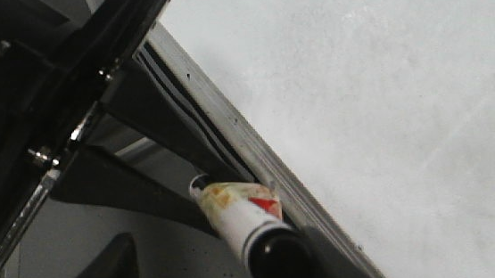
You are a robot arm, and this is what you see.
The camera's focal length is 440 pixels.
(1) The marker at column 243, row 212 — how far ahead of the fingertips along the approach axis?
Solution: 0.013 meters
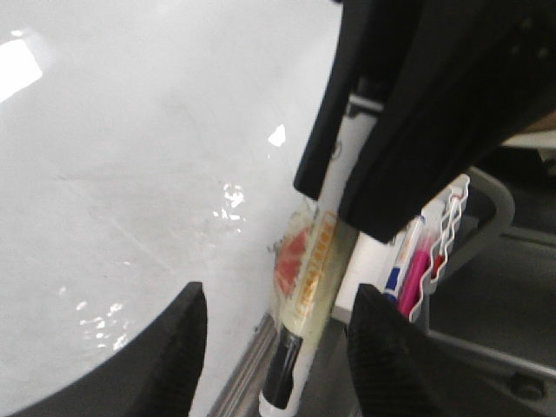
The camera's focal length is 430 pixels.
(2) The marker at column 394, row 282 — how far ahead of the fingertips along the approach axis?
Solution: 0.278 meters
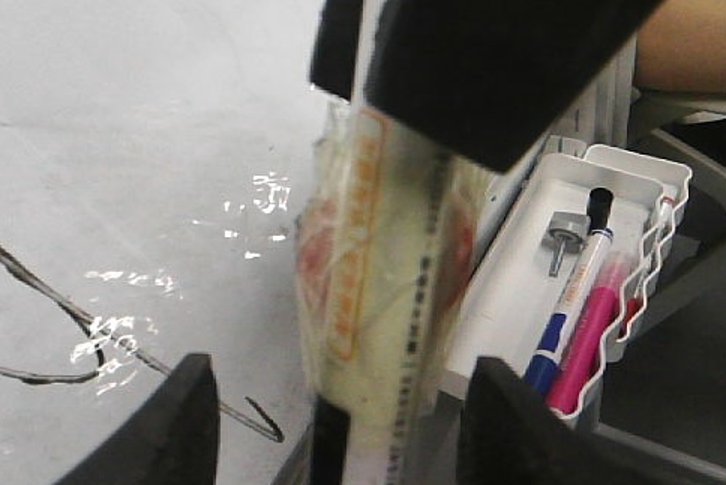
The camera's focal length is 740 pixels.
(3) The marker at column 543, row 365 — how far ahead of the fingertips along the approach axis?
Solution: 0.263 meters
